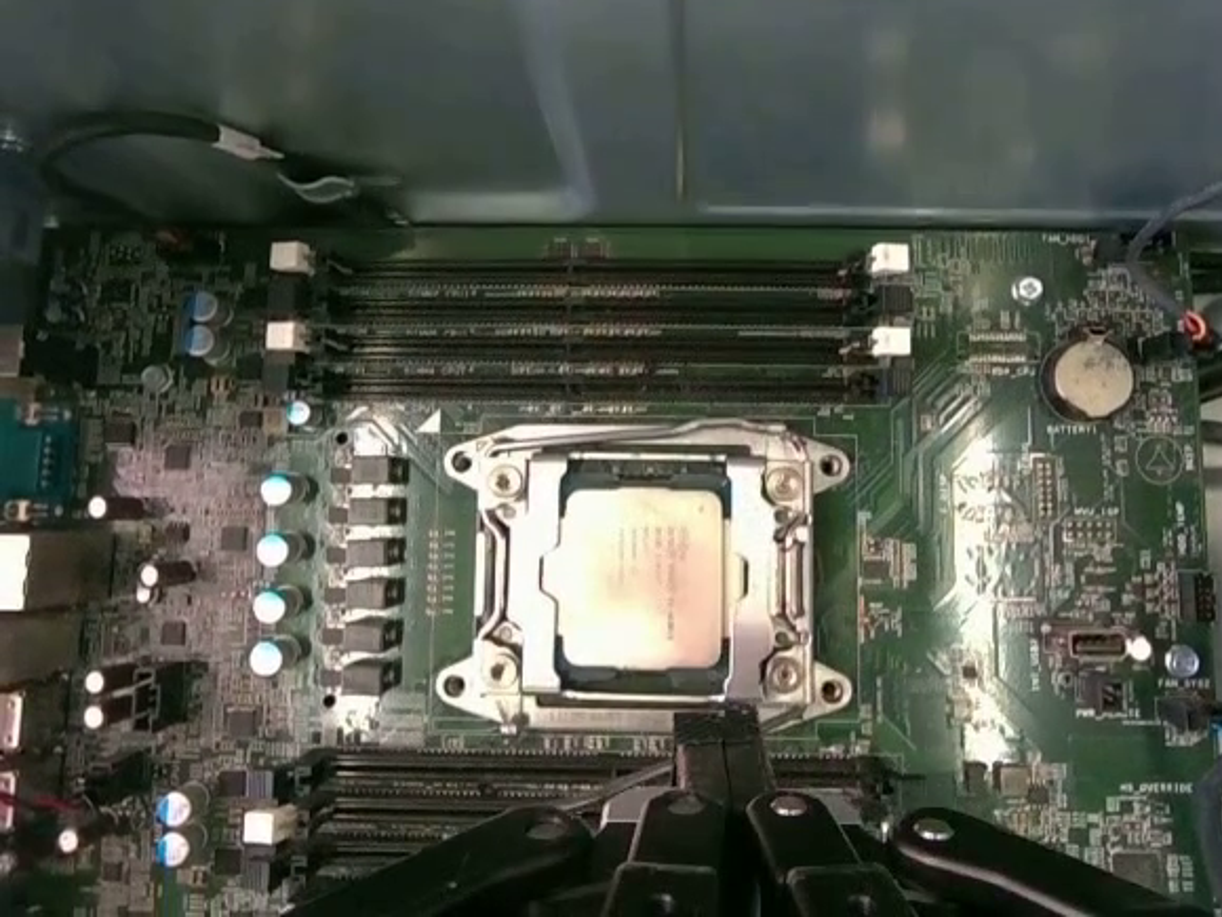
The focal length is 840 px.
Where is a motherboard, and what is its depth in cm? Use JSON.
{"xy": [428, 511], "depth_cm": 21.3}
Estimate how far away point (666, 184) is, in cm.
19.9
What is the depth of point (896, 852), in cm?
10.6
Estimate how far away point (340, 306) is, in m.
0.214
